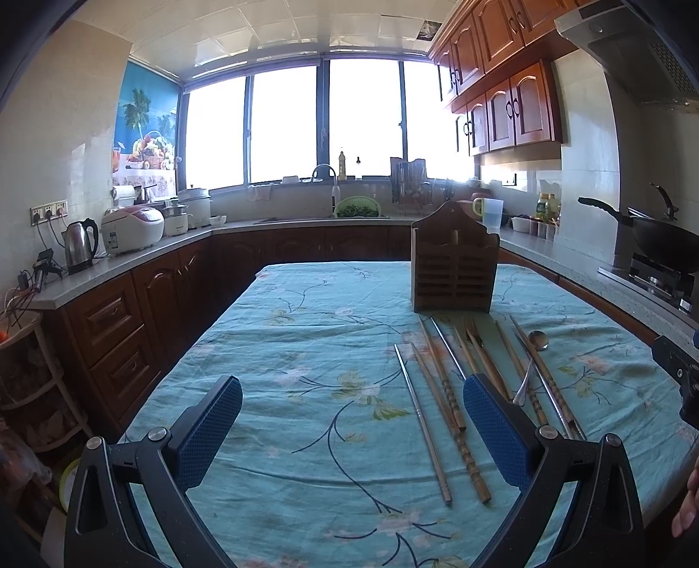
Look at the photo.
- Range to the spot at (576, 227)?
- 30 inches.
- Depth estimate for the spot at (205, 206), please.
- 65 inches.
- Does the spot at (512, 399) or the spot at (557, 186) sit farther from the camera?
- The spot at (557, 186).
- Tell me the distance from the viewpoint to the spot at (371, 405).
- 10 inches.
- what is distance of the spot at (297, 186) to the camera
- 73 inches.
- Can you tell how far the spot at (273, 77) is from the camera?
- 65 inches.
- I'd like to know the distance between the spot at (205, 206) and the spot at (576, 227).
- 86 inches.
